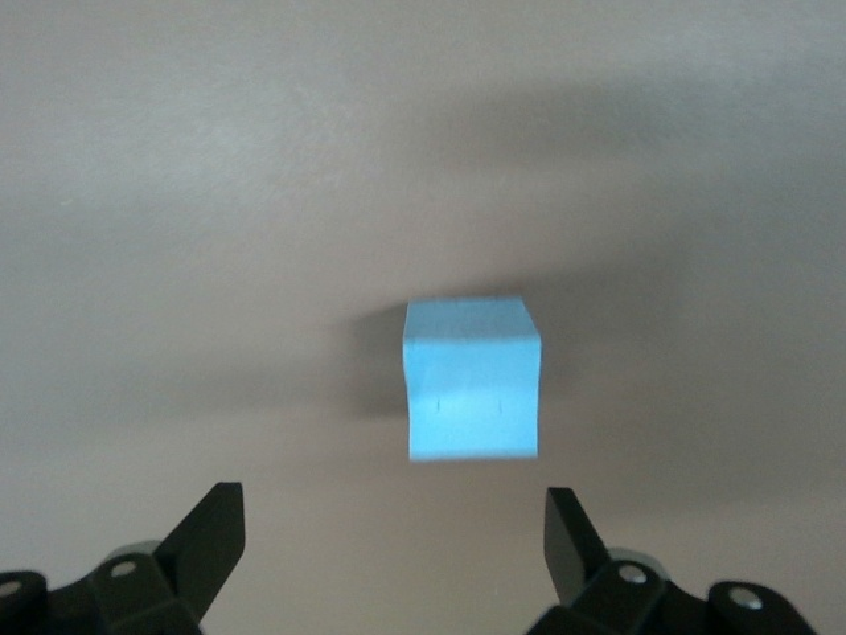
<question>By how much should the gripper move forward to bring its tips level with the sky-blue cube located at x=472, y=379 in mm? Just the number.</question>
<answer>59</answer>
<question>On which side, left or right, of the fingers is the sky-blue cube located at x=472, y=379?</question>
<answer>right</answer>
